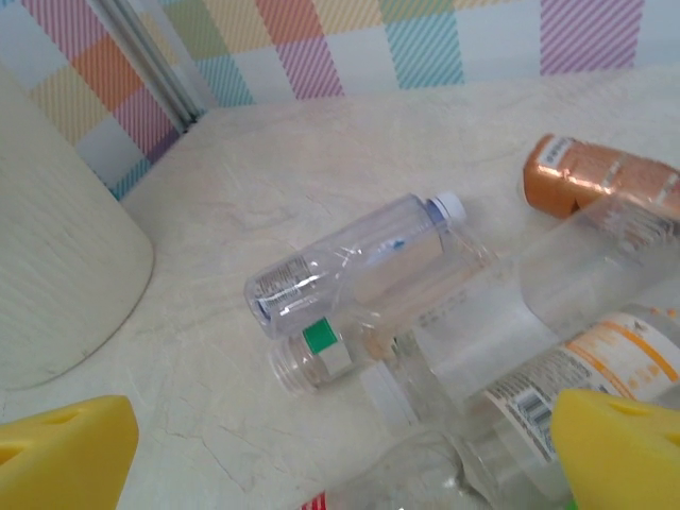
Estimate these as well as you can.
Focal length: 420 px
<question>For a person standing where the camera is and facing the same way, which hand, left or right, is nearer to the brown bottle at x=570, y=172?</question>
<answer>Right</answer>
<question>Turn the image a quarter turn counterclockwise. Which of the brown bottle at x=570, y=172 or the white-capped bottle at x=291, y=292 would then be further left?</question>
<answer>The brown bottle</answer>
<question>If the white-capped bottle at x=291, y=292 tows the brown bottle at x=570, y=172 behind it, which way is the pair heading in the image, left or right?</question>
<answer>Left</answer>
